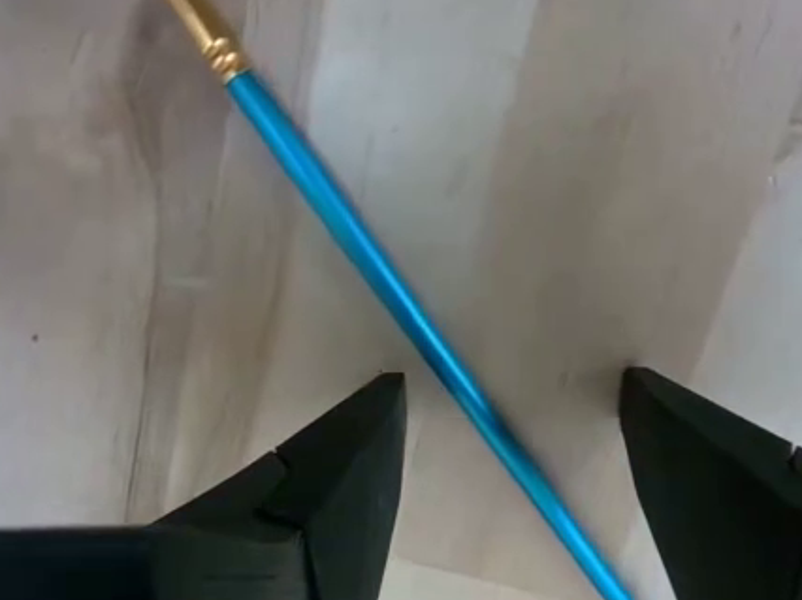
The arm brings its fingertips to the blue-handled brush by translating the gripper five centimetres left, six centimetres up and one centimetre forward.
